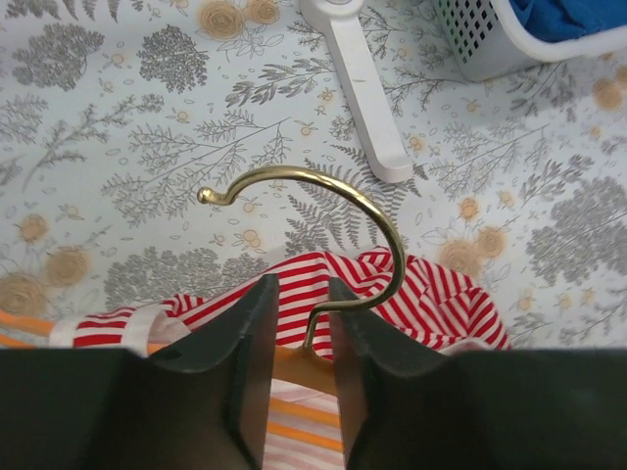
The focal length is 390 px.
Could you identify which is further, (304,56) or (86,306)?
(304,56)

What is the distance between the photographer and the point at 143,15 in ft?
1.090

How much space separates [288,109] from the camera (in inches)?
13.65

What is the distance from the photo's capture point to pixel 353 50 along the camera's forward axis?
0.348 meters

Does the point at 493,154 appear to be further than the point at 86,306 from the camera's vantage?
Yes

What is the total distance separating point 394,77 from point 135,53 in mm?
238

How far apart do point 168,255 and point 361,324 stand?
9.70 inches

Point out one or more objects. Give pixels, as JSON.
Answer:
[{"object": "brass hook", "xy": [294, 170]}]

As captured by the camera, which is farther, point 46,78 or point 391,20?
point 391,20

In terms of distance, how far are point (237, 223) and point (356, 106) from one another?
15.0 cm

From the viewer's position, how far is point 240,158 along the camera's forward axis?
331 mm

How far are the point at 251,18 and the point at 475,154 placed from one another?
252 mm

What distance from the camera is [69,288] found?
0.288m

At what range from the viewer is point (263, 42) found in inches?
13.84

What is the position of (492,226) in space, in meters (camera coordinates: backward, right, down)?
(-0.373, 0.182, -0.012)

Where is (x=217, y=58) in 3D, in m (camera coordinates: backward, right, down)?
(-0.340, -0.079, -0.161)

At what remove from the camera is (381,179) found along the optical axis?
33.9 cm

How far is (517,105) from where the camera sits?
401 mm
